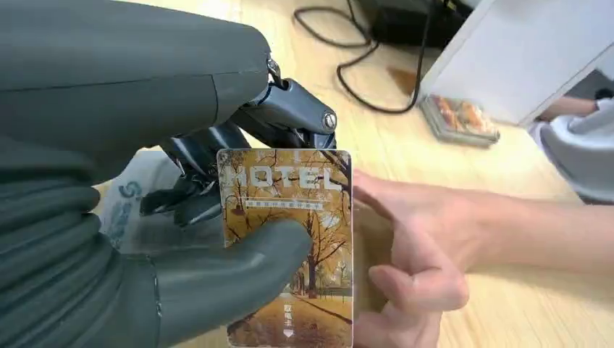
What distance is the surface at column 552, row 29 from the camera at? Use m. roughly 0.281 metres
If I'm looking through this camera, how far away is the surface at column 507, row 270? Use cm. roughly 23.5 centimetres
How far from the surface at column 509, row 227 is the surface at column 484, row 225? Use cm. roughly 1.8 centimetres
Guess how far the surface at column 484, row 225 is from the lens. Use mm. roughly 186 millimetres
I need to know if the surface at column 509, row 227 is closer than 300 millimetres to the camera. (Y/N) Y
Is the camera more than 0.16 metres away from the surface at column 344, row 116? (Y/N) Y
